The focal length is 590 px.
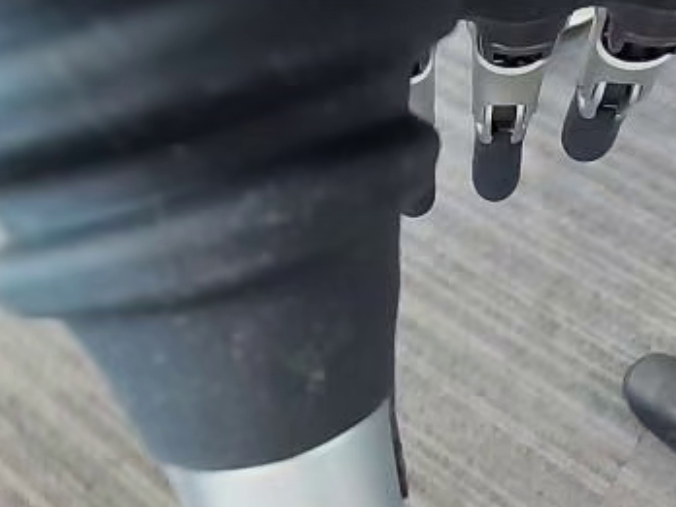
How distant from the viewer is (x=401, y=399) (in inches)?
21.69

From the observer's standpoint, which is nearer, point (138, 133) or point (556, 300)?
point (138, 133)

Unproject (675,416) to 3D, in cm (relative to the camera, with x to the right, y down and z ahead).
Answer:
(28.5, 13.7, 46.7)

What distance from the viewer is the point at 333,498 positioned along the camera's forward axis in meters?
0.066

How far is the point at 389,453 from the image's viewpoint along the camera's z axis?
7.4 centimetres

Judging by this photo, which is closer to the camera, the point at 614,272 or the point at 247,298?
the point at 247,298

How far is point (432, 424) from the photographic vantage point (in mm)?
538

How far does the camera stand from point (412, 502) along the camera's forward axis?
52.2 cm

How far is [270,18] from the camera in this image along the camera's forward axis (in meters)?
0.051

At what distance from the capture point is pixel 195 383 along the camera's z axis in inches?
2.43

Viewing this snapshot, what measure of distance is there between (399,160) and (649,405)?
20.37 inches

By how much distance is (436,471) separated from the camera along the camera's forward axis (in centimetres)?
52.6

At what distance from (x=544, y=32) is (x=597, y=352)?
459mm

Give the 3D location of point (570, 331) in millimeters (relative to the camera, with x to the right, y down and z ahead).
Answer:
(219, 73, 536)

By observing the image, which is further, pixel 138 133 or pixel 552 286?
pixel 552 286

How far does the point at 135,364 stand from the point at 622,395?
543 mm

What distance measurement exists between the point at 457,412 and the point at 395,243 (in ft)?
1.660

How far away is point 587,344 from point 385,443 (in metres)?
0.515

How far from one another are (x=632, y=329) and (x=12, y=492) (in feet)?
2.123

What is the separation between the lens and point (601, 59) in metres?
0.149

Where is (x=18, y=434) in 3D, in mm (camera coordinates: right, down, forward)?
(-342, 195, 629)
